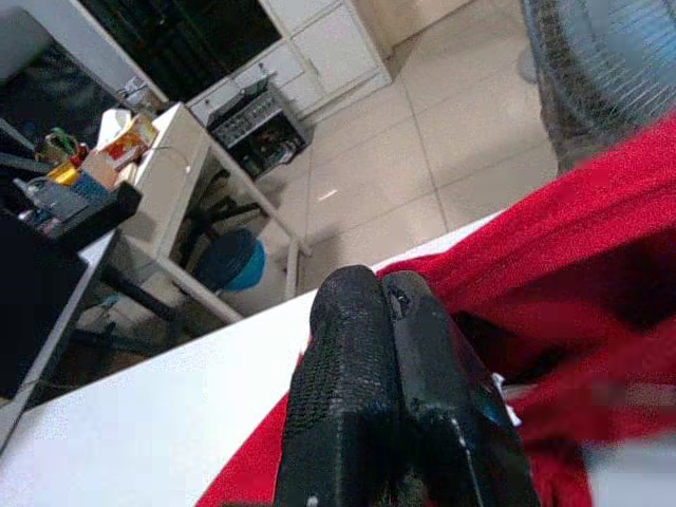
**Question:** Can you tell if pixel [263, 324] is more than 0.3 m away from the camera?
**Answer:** yes

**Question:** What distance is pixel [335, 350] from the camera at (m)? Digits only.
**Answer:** 0.063

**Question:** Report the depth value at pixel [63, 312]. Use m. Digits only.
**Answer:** 0.753

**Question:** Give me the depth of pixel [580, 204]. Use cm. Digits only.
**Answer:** 7.4

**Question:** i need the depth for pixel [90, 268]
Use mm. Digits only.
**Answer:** 823

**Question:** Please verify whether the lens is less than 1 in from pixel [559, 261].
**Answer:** no

